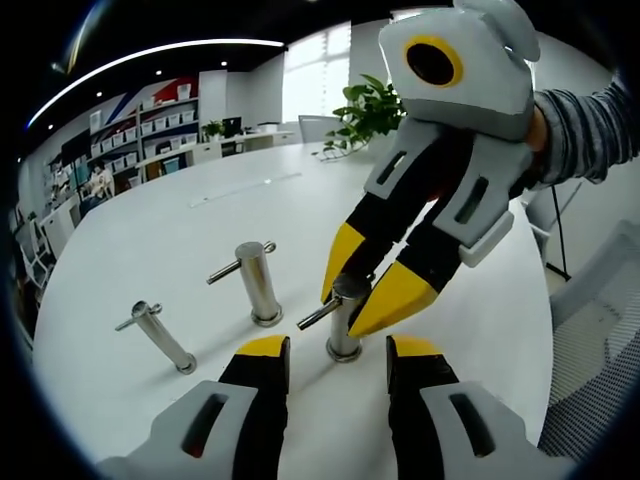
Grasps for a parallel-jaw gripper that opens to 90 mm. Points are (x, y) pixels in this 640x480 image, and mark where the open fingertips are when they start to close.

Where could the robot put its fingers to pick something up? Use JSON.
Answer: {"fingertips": [[195, 308], [304, 271]]}

